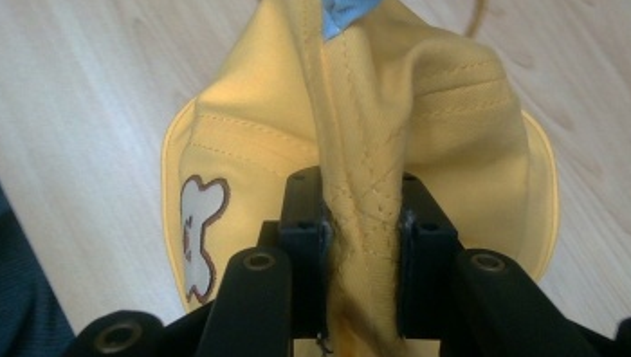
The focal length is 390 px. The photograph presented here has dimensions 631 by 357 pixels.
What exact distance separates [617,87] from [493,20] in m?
0.098

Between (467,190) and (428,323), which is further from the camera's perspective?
(467,190)

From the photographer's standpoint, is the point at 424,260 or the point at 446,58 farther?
the point at 446,58

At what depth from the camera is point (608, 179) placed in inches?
10.52

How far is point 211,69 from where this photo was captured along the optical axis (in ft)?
0.865

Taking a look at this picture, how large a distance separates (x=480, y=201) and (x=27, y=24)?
0.990 ft

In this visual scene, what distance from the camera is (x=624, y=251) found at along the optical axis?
263 millimetres

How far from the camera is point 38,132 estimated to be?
10.03 inches

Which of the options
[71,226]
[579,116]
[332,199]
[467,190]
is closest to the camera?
[332,199]

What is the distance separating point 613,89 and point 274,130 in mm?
271

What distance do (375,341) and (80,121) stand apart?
0.823ft

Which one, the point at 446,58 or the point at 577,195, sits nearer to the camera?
the point at 446,58

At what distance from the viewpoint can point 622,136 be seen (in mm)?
271

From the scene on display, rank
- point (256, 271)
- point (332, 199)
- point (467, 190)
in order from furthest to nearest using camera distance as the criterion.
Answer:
point (467, 190) → point (332, 199) → point (256, 271)

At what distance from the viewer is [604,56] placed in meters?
0.276

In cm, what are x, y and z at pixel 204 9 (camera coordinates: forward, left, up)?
(26.8, 7.6, 11.5)

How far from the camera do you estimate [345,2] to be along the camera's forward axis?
0.281 ft

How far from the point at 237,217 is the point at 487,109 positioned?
0.079m

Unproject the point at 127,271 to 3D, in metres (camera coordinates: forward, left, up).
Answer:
(0.249, 0.121, -0.060)

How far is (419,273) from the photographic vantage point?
0.259ft

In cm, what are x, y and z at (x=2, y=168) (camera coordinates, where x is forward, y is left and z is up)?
(25.2, 20.4, 0.6)

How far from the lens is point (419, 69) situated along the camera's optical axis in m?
0.104

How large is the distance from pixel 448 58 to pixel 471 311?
0.072 m
